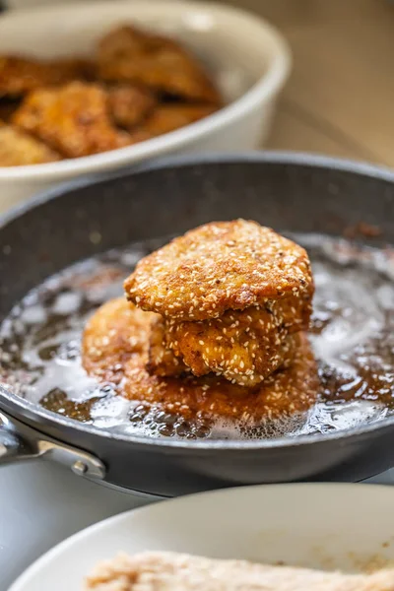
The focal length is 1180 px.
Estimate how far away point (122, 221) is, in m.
0.802
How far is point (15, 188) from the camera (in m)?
0.837
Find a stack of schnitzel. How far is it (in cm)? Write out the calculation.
Position in the image: (213, 326)
Edges: (83, 354), (311, 306)
Size in the image = sqrt((311 - 83)**2 + (354 - 306)**2) = 233 px
Physical size ~ 12.5 cm
Distance from the camera = focal length * physical size / size in the image = 1180 * 12.5 / 233 = 63.3 cm
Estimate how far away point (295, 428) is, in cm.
62.3
